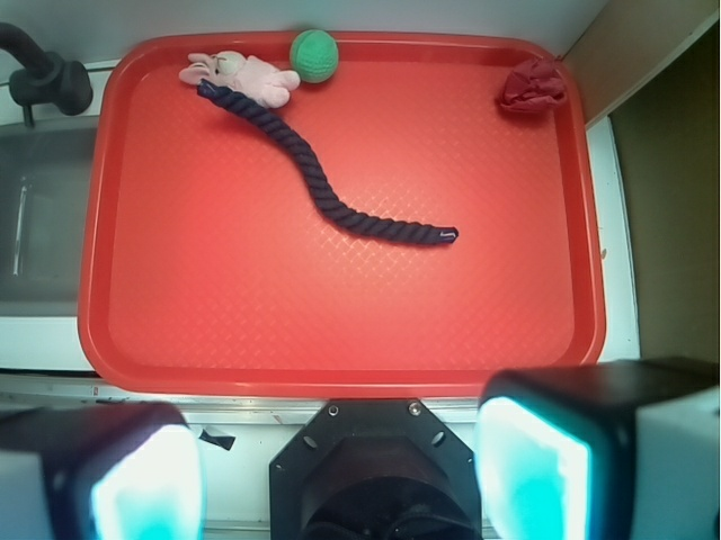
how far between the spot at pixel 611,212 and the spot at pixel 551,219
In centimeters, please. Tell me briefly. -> Approximately 6.5 cm.
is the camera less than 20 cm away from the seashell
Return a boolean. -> No seashell in view, so I can't say.
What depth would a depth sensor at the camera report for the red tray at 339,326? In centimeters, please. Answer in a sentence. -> The depth is 29.6 cm.
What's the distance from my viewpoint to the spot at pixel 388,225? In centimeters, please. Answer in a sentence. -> The spot at pixel 388,225 sits about 29.6 cm away.
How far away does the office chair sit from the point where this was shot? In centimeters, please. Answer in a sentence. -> This photo doesn't show any office chair.
